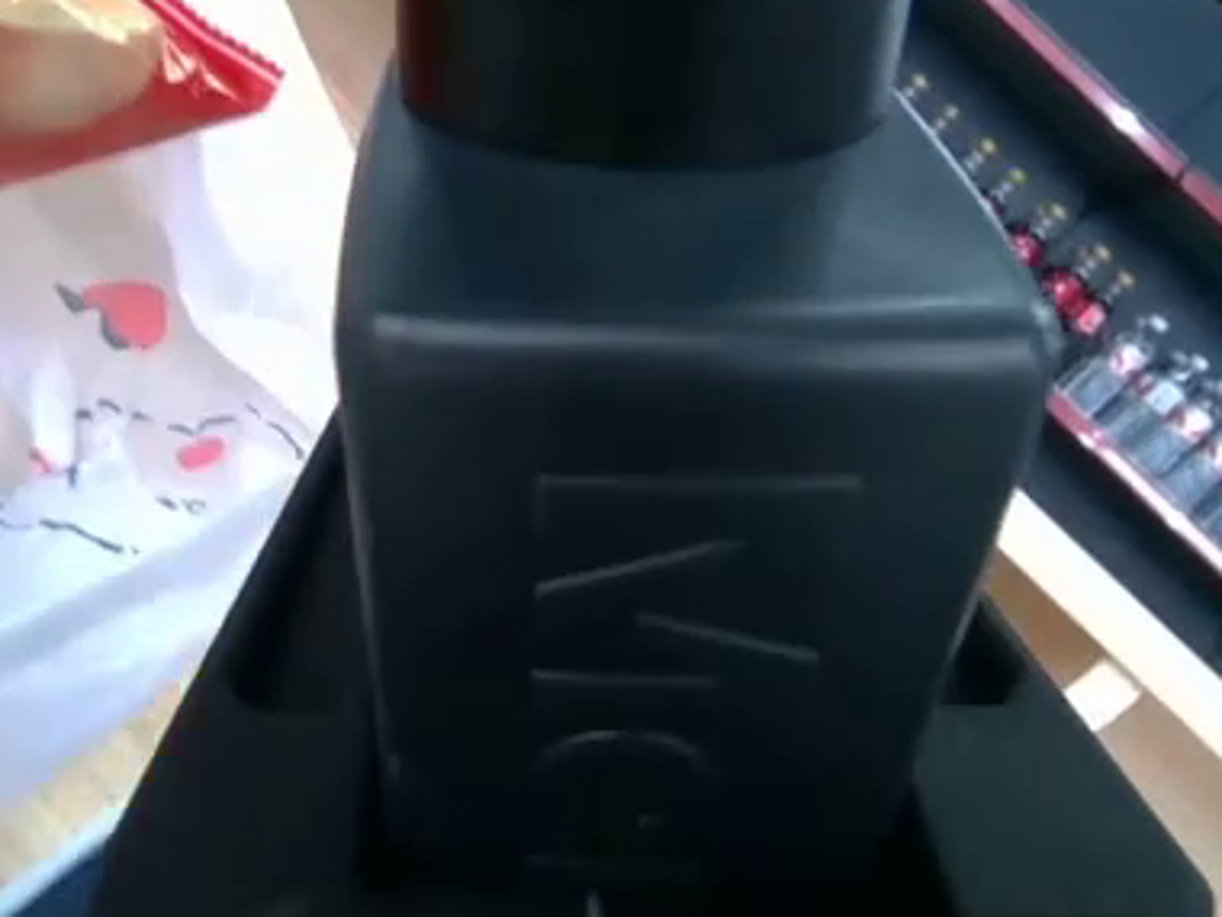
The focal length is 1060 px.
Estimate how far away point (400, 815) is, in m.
0.071
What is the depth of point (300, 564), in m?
0.091
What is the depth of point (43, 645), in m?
0.132
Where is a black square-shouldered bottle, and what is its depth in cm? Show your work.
Position in the image: (696, 333)
Edge pixels: (339, 373), (1049, 373)
Span in pixels = 1049 - 339 = 710 px
Physical span ≈ 3.4 cm
Depth = focal length · physical span / span in pixels = 1060 · 3.4 / 710 = 5.1 cm
